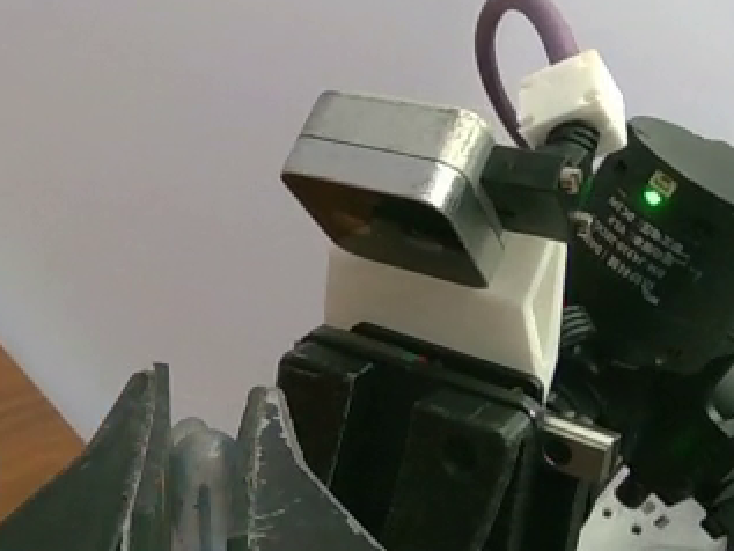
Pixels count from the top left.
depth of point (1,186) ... 873 mm.
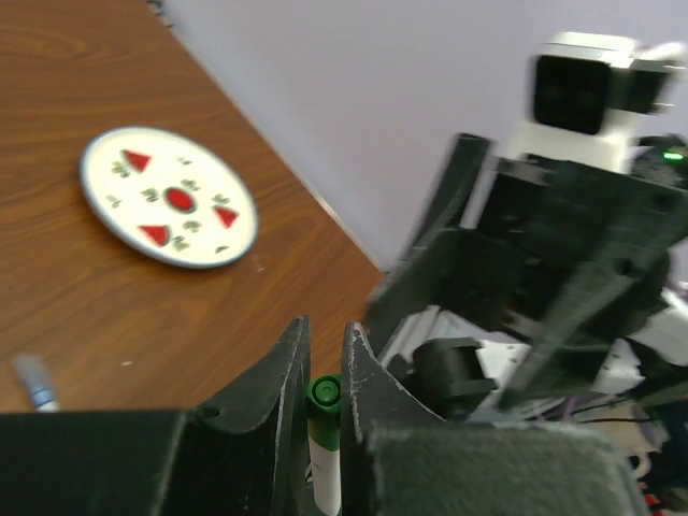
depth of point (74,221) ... 408 mm.
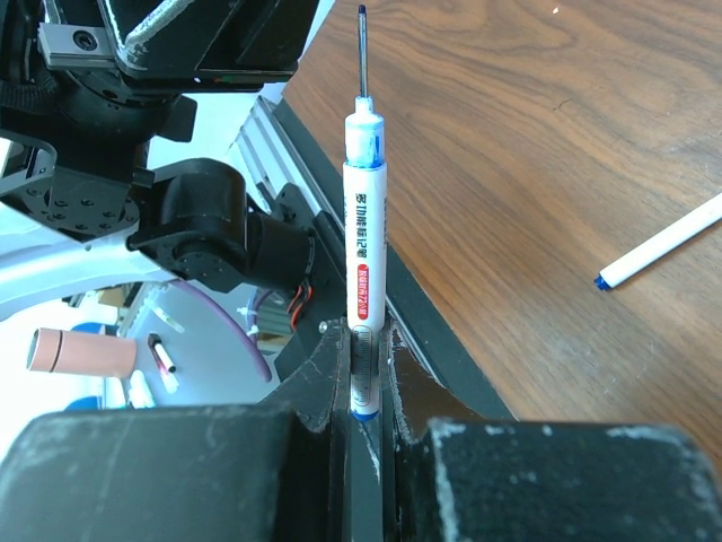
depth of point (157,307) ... 662 mm.
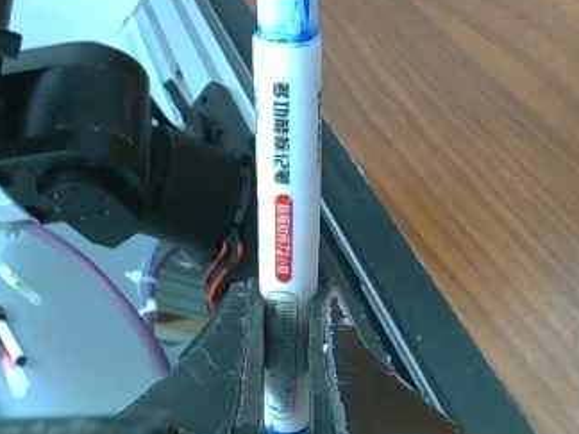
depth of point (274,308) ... 132 mm.
